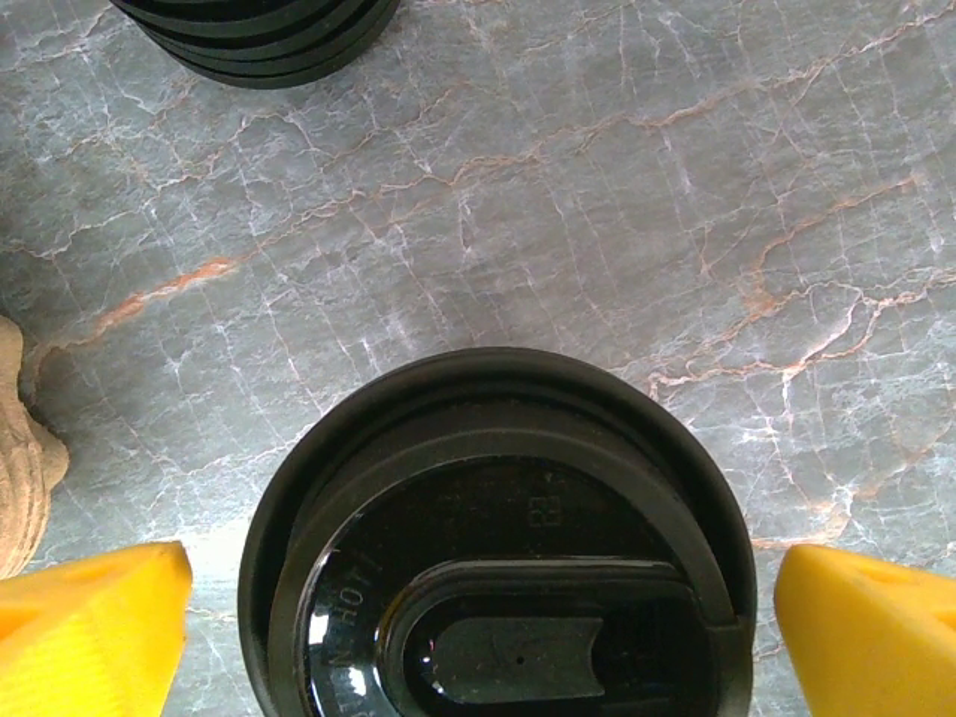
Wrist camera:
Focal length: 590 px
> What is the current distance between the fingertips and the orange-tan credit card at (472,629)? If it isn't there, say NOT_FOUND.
NOT_FOUND
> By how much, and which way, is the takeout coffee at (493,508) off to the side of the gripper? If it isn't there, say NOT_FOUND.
right by 0.1 cm
